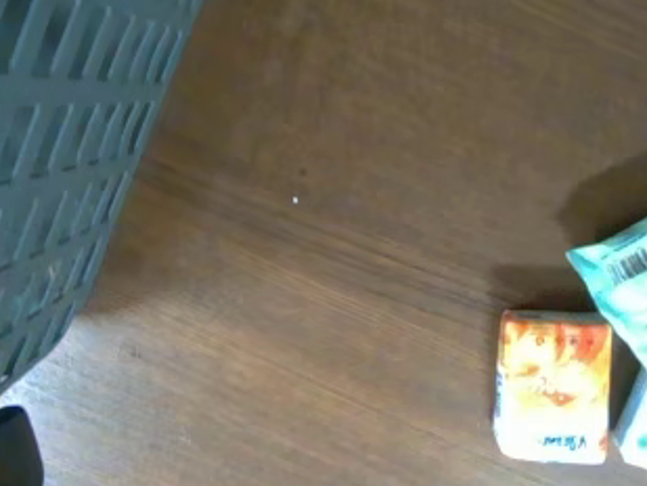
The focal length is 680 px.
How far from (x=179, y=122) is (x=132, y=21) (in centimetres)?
10.7

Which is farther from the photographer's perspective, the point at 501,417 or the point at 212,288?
the point at 212,288

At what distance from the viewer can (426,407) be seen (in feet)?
1.25

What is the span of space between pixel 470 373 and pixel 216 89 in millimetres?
210

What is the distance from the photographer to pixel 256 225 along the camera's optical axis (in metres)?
0.38

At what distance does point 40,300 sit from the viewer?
0.33 metres

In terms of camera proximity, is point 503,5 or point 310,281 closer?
point 503,5

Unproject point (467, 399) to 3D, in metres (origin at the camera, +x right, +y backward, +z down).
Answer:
(0.081, -0.377, 0.086)

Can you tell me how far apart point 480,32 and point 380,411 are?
21.5 cm

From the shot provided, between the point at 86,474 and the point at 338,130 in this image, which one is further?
the point at 86,474

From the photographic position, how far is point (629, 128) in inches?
13.35

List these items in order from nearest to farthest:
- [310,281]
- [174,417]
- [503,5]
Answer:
[503,5], [310,281], [174,417]

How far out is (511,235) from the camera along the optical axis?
1.177 feet

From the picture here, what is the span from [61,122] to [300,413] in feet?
0.70

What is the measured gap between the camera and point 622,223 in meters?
0.35

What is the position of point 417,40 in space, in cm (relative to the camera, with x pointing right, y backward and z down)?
(5.0, -35.2, -10.7)

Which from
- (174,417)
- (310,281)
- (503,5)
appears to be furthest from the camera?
(174,417)

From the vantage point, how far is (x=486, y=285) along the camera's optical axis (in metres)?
0.36

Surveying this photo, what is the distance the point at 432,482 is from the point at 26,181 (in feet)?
0.88

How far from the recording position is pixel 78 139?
28.3 centimetres

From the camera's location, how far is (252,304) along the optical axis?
15.41 inches

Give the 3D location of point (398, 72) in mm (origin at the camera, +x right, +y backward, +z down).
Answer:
(41, -357, -91)

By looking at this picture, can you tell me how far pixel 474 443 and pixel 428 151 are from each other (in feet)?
0.54
